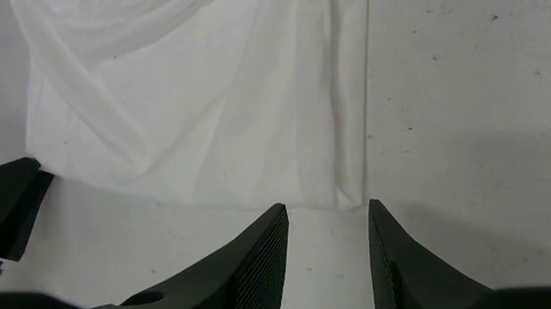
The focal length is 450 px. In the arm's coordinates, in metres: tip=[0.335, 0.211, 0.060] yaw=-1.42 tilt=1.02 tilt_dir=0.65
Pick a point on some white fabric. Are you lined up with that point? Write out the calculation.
White fabric: pixel (193, 17)
Where the gripper would land, going straight down: (390, 198)
Gap right in the picture ~ -0.123 m
Gap up in the picture ~ 0.096 m
Picture right, in the arm's axes = (cos(yaw), sin(yaw)) = (cos(-1.42), sin(-1.42)) = (0.150, -0.989)
Picture up, in the arm's axes = (-sin(yaw), cos(yaw)) = (0.989, 0.150)
Move = gap right * picture right + gap up * picture up = -0.123 * (0.150, -0.989) + 0.096 * (0.989, 0.150) = (0.076, 0.136) m
Goal = tip + move = (0.335, 0.211) + (0.076, 0.136) = (0.411, 0.347) m
Length of the move = sqrt(0.076**2 + 0.136**2) = 0.156 m
Lined up (within 0.02 m)? 0.156 >= 0.02, so no
